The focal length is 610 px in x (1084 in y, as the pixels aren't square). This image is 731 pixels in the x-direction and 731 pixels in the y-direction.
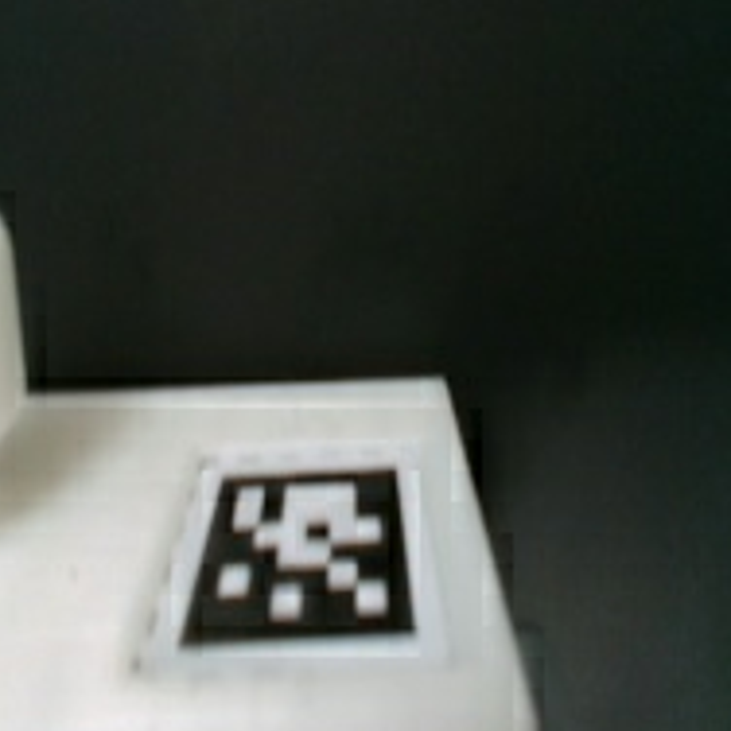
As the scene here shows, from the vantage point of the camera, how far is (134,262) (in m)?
0.090

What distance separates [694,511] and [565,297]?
3.0 cm

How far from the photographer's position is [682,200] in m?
0.091

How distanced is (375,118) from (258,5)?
0.018 metres

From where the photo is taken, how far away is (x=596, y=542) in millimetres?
100

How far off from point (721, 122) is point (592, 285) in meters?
0.022

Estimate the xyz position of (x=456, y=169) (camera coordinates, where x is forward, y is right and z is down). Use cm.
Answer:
(8.9, 1.3, -1.6)

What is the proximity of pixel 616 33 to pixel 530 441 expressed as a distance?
36mm

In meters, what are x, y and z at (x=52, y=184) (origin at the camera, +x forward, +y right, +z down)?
(0.088, -0.045, -0.015)

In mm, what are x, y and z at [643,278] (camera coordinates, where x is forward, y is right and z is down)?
(93, 42, -7)

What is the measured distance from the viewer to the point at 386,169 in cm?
8.9

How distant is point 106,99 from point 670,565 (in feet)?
0.314

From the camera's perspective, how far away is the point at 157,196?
0.291 ft

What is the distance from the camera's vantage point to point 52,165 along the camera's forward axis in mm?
87

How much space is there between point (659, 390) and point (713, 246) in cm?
1.4

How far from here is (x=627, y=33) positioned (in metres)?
0.087

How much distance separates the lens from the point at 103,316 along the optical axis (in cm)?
9.1

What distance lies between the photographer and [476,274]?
92mm
